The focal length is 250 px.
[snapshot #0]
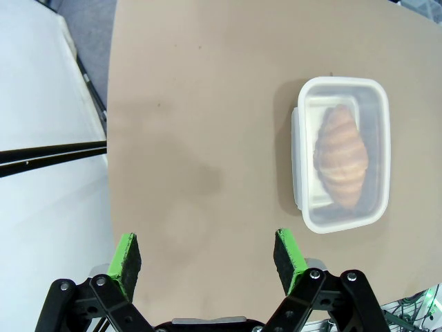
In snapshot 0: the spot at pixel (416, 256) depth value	38 centimeters
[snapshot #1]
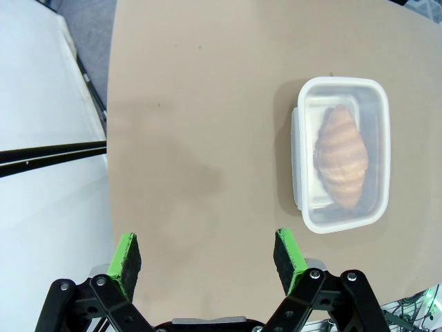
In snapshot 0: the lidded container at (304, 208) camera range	32 centimeters
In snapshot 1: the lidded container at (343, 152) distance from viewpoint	34 centimeters
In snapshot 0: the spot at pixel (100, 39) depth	114 centimeters
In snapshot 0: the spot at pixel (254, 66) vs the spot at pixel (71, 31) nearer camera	the spot at pixel (254, 66)
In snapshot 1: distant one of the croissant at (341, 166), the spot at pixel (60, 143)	the spot at pixel (60, 143)
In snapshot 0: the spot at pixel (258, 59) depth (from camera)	32 centimeters
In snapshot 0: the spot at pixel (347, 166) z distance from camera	34 centimeters
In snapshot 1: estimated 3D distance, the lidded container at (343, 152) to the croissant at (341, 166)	2 centimeters
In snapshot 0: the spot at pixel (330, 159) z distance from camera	34 centimeters
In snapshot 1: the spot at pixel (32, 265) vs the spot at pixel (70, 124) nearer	the spot at pixel (32, 265)
